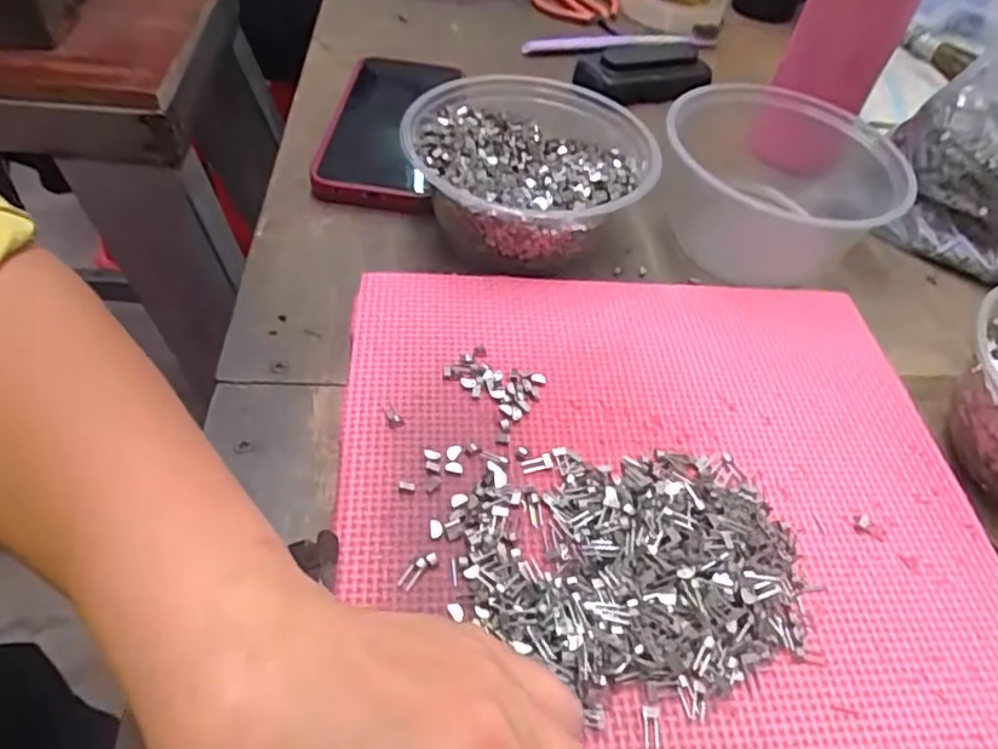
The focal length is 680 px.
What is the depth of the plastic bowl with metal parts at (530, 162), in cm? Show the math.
Edge pixels: (404, 154), (662, 154)
True size ~ 14.5 cm
Size in the image = 662 - 404 = 258 px
Depth = focal length * true size / size in the image = 680 * 14.5 / 258 = 38.2 cm
